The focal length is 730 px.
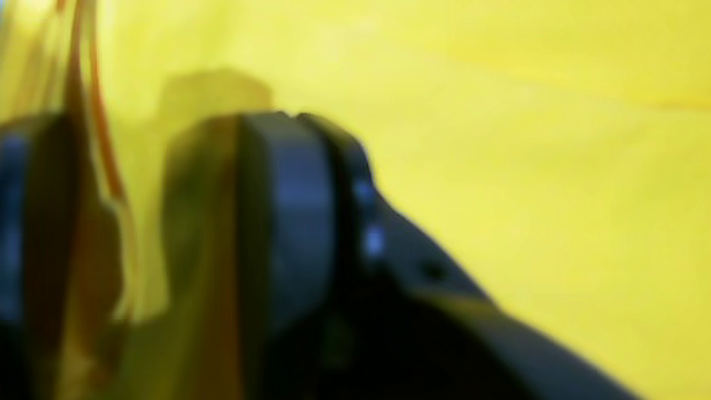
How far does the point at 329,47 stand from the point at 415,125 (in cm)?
2.1

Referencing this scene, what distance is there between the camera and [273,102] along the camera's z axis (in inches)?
4.60

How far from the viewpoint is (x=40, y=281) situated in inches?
3.43

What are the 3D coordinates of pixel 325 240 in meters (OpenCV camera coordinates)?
(-0.004, 0.005, 0.087)

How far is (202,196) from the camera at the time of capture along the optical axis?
11.2 centimetres

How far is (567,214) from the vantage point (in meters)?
0.148

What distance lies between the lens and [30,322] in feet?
0.269

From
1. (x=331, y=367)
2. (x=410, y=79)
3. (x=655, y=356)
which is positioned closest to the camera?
(x=331, y=367)

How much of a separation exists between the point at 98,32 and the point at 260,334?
52mm

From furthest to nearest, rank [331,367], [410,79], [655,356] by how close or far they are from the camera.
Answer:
[655,356]
[410,79]
[331,367]

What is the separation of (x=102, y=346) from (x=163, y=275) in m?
0.014

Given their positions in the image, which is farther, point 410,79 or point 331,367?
point 410,79

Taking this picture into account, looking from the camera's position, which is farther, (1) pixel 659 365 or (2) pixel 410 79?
(1) pixel 659 365

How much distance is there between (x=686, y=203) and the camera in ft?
0.520

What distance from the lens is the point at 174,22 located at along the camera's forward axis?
107mm

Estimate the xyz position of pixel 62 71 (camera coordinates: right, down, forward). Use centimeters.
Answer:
(-4.5, -2.0, 10.5)

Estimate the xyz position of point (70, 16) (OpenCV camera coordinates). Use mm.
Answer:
(-43, -28, 106)

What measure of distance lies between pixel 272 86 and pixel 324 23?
0.014 metres

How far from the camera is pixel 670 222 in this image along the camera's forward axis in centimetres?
15.8

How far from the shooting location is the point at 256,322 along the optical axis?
0.090 m

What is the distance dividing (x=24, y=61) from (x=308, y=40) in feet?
0.148

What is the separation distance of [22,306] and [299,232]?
0.110ft
